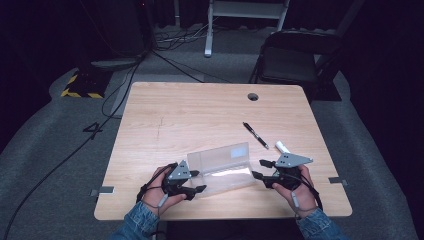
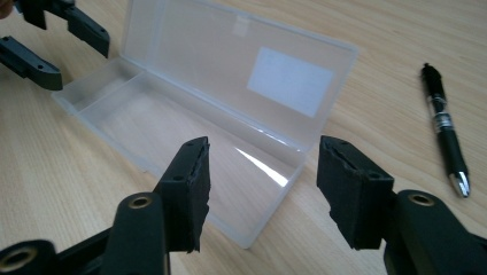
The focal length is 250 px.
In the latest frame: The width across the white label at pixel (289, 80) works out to 3.2 centimeters.
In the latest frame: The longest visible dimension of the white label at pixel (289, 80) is 5.3 centimeters.
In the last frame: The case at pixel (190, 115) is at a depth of 22.1 centimeters.
